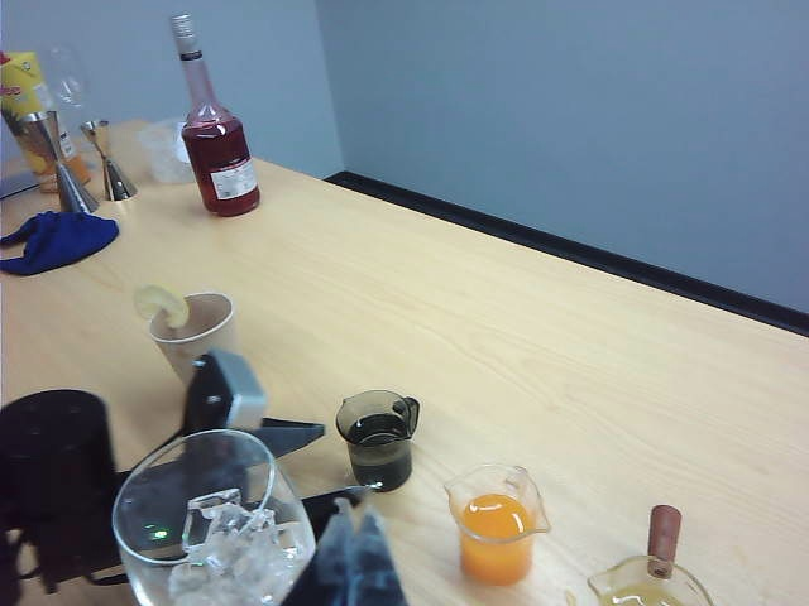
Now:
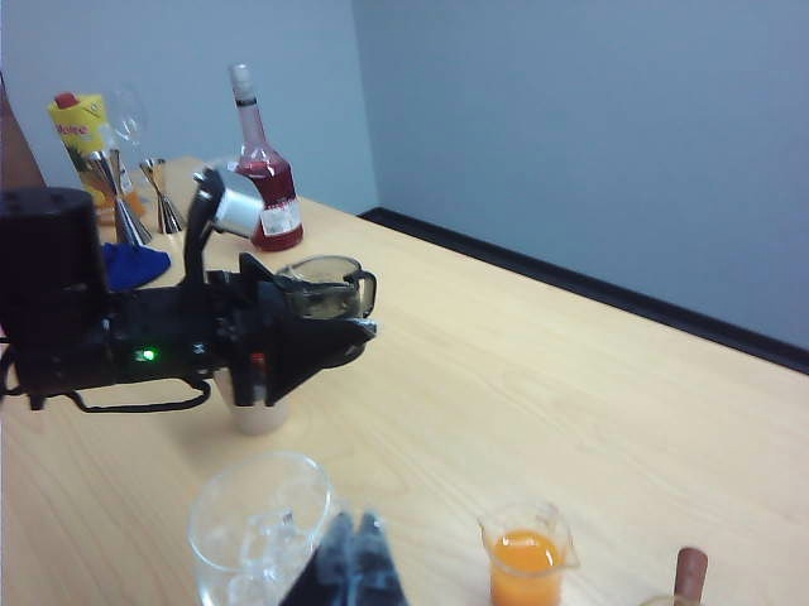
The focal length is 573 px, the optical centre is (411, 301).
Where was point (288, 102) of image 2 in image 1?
[245, 62]
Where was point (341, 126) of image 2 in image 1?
[303, 87]
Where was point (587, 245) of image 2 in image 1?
[556, 205]
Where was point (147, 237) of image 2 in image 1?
[93, 205]
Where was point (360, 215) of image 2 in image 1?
[324, 178]
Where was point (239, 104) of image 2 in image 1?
[183, 58]
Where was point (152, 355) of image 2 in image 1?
moved
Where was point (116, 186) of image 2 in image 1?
[56, 150]
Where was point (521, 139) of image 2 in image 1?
[488, 97]
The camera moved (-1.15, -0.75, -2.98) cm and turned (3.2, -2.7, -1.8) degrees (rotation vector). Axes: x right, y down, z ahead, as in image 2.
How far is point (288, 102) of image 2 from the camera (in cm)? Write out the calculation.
Same point in image 1: (245, 62)
Lens distortion: small
With the camera's turn undone = (245, 62) rotated by (-3.2, 2.7, 1.8) degrees = (284, 97)
Parallax in y = 97 - 102 = -5 px, too small to triangulate
Estimated depth: about 242.6 cm
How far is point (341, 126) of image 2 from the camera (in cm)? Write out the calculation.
Same point in image 1: (303, 87)
Lens distortion: small
With the camera's turn undone = (303, 87) rotated by (-3.2, 2.7, 1.8) degrees = (339, 121)
Parallax in y = 121 - 126 = -5 px, too small to triangulate
Estimated depth: about 265.3 cm
